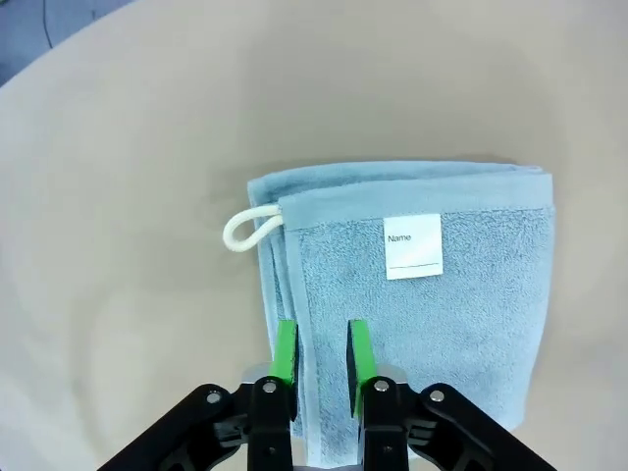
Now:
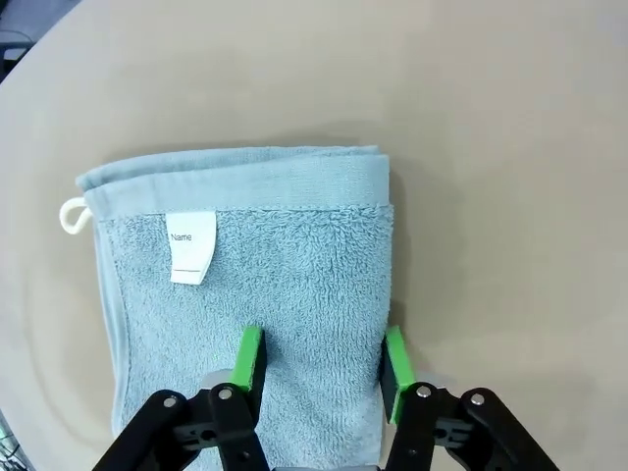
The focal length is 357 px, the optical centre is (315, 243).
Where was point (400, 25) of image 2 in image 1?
[538, 83]
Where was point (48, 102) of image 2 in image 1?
[140, 95]
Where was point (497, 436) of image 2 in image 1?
on the gripper
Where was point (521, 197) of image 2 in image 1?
[596, 194]
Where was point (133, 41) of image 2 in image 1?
[299, 43]
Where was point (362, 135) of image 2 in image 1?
[521, 157]
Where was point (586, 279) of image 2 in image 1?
[623, 239]
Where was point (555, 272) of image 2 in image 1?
[610, 236]
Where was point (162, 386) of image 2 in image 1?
hidden
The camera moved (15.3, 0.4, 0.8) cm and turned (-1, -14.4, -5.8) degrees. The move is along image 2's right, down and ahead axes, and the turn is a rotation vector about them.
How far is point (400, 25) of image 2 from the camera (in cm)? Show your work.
Same point in image 1: (538, 83)
Lens distortion: too large to triangulate
Depth ≈ 12.5 cm
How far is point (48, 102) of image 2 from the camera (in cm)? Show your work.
Same point in image 1: (140, 95)
Lens distortion: too large to triangulate
Depth ≈ 19.9 cm
